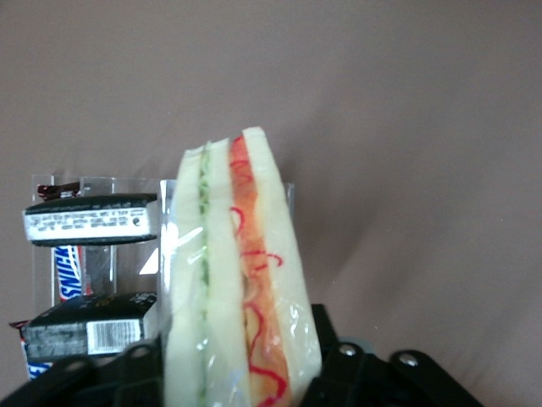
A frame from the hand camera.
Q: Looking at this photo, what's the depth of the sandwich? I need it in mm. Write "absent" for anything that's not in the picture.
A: 119
